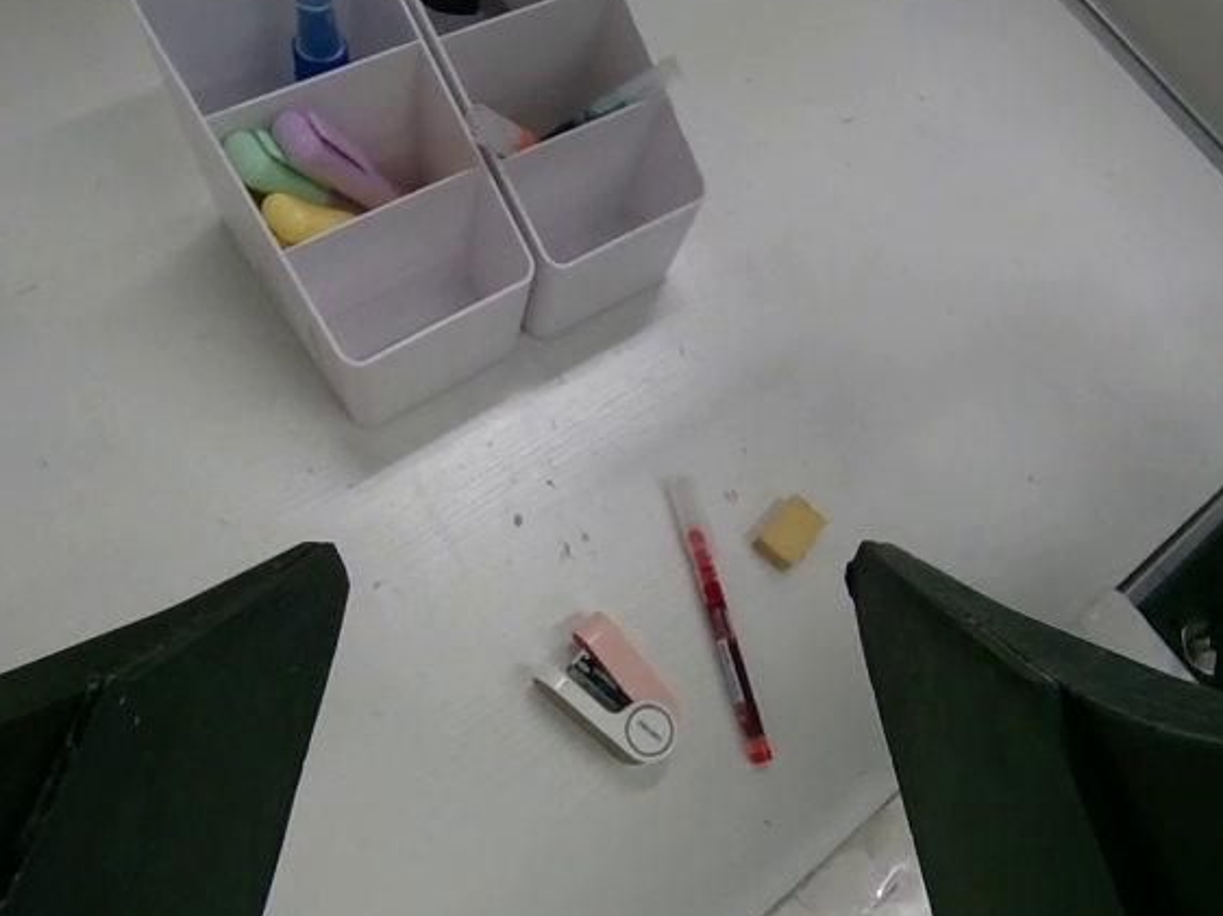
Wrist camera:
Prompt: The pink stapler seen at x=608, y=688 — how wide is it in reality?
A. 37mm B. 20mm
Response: A

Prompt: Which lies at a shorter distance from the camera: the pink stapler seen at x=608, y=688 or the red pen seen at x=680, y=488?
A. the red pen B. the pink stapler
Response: B

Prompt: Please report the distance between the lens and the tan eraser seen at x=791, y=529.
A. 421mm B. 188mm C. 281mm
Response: A

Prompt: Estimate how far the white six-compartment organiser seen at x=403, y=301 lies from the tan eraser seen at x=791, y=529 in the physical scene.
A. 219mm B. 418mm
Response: A

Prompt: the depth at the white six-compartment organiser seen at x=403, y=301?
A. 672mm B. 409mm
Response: B

